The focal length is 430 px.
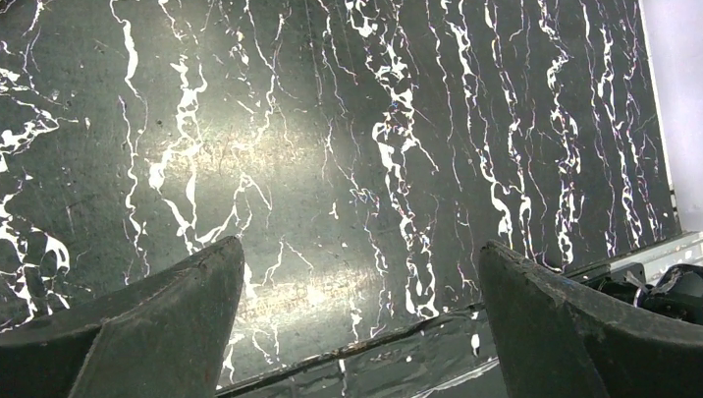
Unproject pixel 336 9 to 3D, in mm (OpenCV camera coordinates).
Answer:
(-15, -195, 434)

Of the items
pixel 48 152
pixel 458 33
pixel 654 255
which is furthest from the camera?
pixel 654 255

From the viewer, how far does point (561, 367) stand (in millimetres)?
86

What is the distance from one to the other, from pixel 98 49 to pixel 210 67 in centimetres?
8.5

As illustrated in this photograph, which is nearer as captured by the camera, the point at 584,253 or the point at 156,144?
the point at 156,144

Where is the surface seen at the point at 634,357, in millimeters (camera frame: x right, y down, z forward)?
(43, 24, 62)

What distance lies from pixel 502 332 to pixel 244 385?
0.309m

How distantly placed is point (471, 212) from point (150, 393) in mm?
443

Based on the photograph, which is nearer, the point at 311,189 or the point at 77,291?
the point at 77,291

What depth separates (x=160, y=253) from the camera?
350 millimetres

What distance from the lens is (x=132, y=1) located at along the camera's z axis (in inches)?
13.90

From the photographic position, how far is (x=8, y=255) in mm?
308

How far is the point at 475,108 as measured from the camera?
1.657 ft

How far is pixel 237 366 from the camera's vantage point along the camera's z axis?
37.0 cm

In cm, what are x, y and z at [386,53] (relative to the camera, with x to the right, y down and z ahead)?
(3.8, -15.7, 45.5)

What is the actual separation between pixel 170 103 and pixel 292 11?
14.9 centimetres

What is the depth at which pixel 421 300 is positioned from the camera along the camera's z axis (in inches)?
17.90

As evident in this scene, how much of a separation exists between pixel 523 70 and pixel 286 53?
12.65 inches

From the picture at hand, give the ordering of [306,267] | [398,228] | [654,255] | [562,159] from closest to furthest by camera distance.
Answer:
[306,267] < [398,228] < [562,159] < [654,255]

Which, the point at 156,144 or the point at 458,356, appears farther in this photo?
the point at 458,356

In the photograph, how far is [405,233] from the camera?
45.1 cm

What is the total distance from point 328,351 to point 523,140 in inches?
13.90

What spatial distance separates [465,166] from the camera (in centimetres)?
49.2
